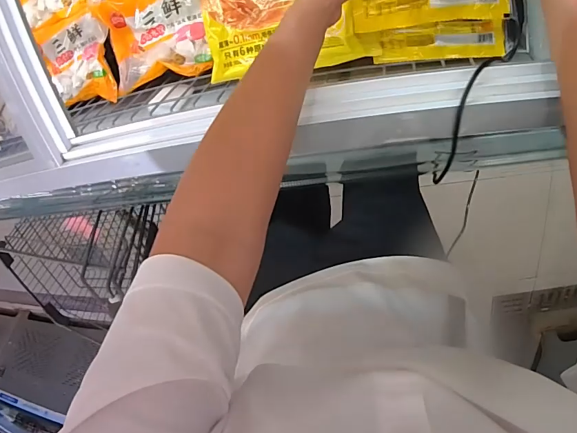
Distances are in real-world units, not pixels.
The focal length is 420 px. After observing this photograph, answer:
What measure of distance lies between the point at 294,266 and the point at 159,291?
364mm

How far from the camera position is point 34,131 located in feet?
1.54

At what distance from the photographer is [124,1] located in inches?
28.07

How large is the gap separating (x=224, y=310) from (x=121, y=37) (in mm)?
724

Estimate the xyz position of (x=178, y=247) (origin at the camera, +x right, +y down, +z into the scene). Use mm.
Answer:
(-74, 21, 276)

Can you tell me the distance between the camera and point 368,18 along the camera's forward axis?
1.447 feet

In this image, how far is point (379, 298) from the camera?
1.562 feet

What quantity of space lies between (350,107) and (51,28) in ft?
2.64

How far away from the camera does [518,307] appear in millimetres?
1826

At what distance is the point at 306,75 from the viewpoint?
1.144 feet

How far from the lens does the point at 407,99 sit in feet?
1.21

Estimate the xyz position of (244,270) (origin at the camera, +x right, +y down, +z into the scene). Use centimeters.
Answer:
(-3.1, 3.7, 29.0)

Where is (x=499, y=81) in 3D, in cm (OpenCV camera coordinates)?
(19.8, -12.6, 34.7)

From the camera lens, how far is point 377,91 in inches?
15.04

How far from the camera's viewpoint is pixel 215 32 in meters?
0.58
